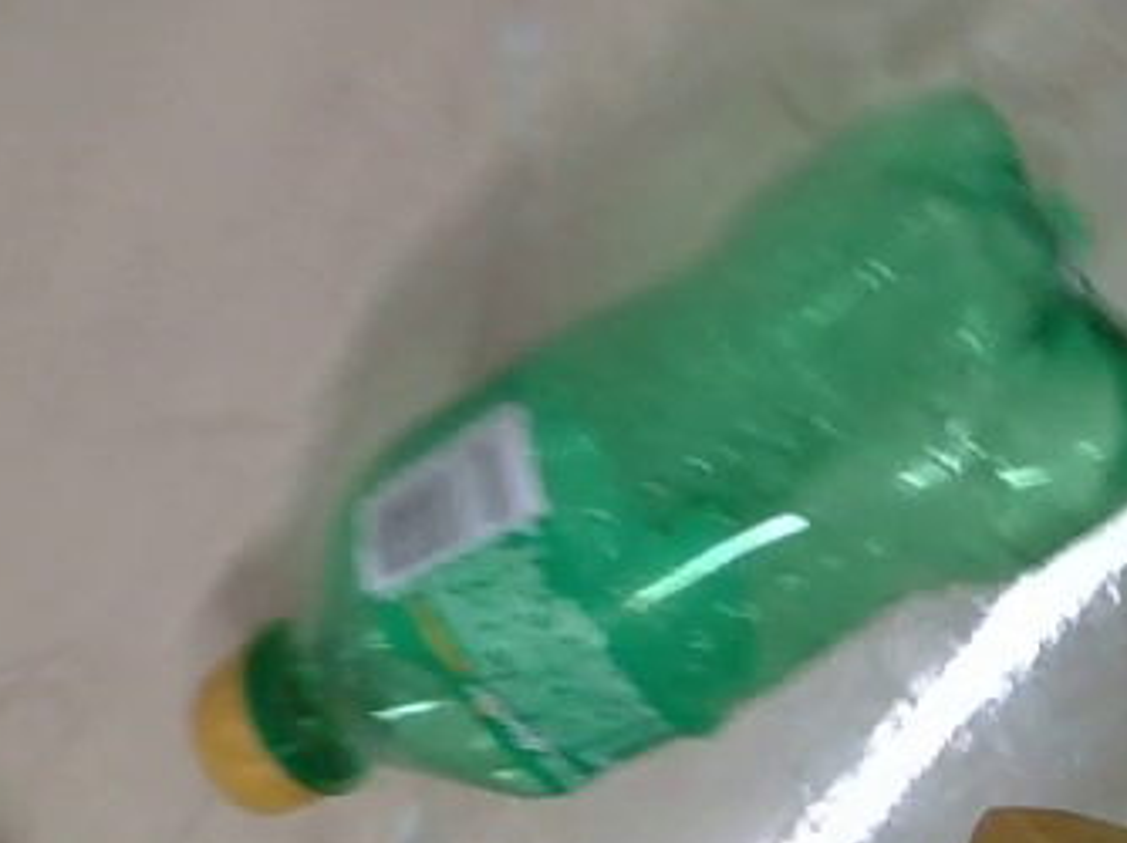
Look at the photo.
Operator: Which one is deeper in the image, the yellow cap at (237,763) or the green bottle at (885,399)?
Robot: the yellow cap
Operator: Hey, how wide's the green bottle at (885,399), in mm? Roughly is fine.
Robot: roughly 56 millimetres
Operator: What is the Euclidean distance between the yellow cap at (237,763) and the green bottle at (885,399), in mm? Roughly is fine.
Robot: roughly 124 millimetres
